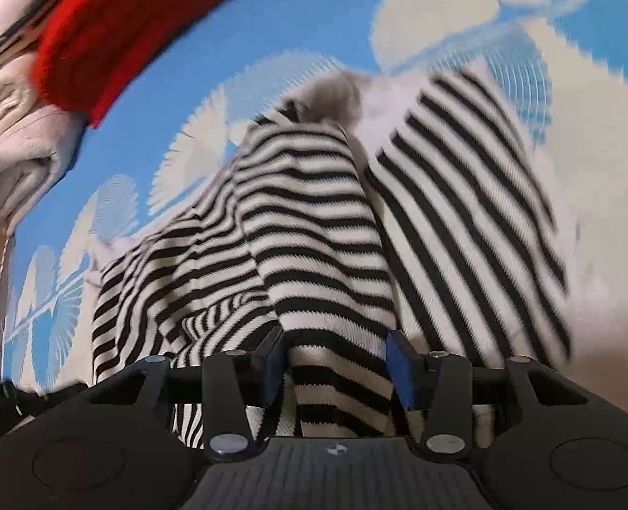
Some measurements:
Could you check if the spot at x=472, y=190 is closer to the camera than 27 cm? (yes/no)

Yes

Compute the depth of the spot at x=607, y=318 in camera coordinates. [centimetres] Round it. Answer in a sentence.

Looking through the camera, the spot at x=607, y=318 is about 14 cm away.

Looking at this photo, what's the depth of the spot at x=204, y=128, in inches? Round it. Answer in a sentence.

Along the camera's viewing axis, the spot at x=204, y=128 is 16 in out.

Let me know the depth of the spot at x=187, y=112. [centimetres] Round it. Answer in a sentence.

The spot at x=187, y=112 appears at a camera distance of 45 cm.

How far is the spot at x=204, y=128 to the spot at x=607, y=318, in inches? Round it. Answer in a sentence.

The distance from the spot at x=204, y=128 to the spot at x=607, y=318 is 17 in.

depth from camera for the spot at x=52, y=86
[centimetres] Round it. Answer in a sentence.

The spot at x=52, y=86 lies at roughly 56 cm from the camera.

